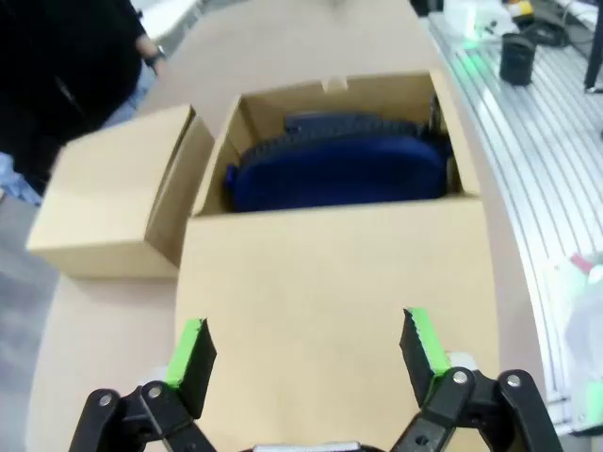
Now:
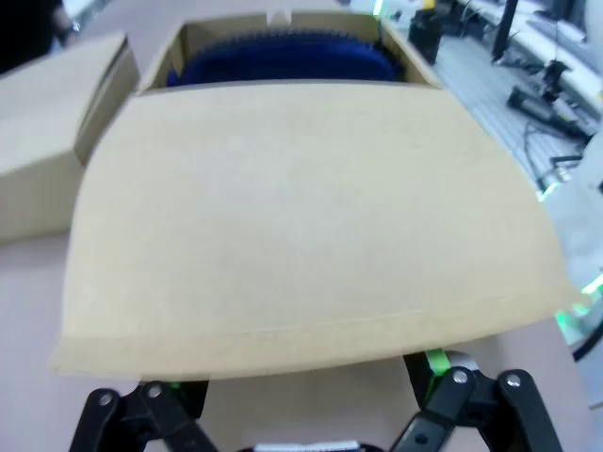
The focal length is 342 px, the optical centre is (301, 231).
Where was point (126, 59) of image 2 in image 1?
[195, 129]
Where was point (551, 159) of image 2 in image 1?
out of view
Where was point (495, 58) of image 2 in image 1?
[587, 87]
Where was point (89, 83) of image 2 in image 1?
[158, 166]
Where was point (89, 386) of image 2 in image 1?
hidden
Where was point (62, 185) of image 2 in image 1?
[141, 257]
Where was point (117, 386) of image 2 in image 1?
hidden
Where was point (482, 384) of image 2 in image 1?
on the gripper
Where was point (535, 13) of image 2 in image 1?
out of view
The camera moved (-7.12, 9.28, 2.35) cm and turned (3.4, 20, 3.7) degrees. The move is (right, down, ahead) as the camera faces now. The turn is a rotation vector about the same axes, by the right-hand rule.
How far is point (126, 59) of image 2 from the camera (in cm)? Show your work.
Match in image 1: (195, 129)
Lens distortion: too large to triangulate
Estimated depth ~ 29.3 cm
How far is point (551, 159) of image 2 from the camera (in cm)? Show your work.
Match in image 1: out of view, so can't triangulate
Estimated depth ~ 51.1 cm
